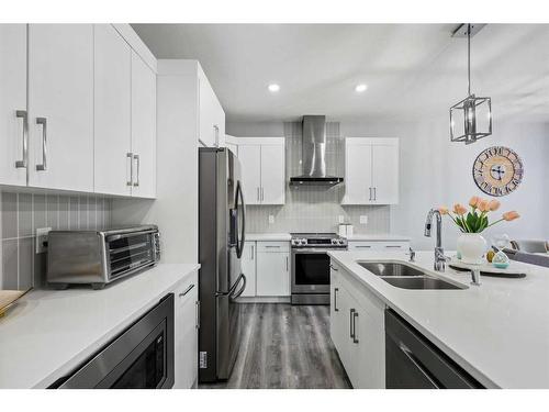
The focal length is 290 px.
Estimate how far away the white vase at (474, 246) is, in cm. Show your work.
Edges: (456, 248), (487, 248)
Physical span: about 18.7 cm
Span in the image = 487 - 456 = 31 px
Depth = focal length * physical span / span in the image = 290 * 18.7 / 31 = 174.9 cm
